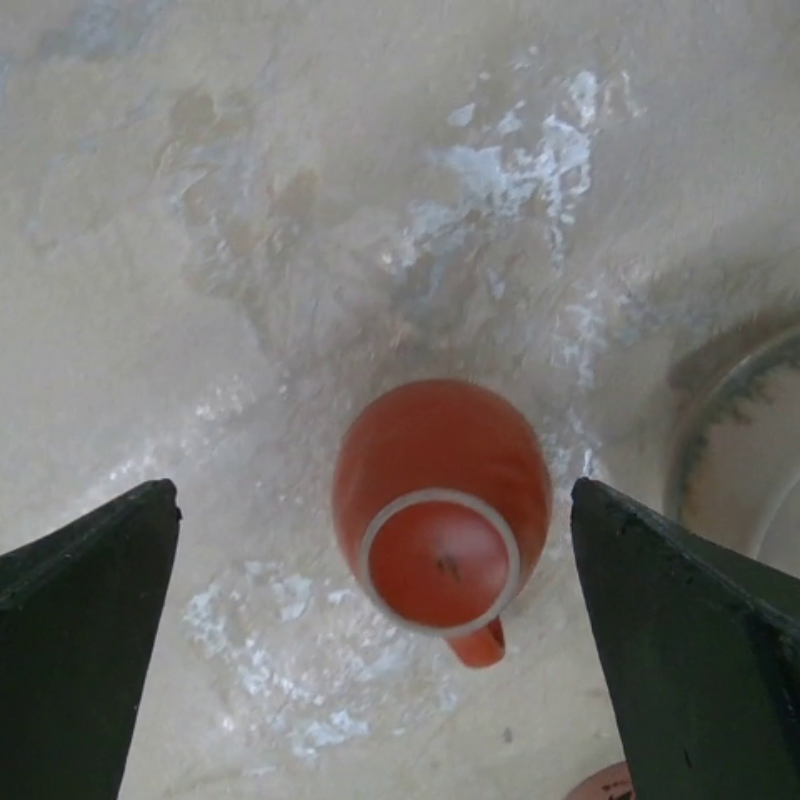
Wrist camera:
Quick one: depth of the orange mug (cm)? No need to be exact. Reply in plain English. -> 17 cm or so.
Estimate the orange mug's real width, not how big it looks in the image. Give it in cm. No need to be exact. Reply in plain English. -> Around 6 cm, I'd say.
